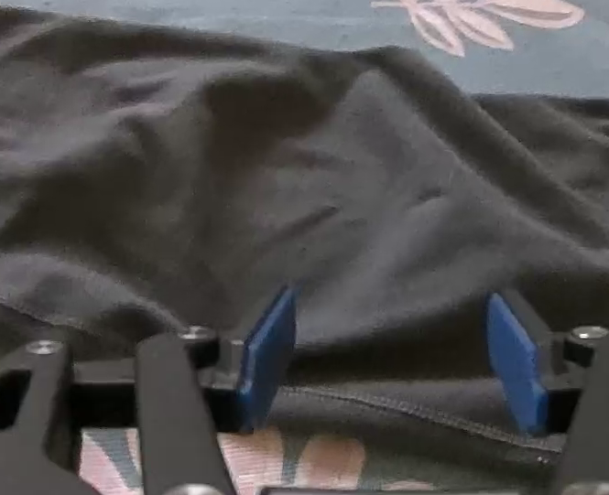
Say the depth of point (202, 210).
It's about 9.2 inches away.
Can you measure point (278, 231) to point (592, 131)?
Somewhere around 6.1 inches.
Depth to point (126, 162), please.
It's about 9.4 inches away.
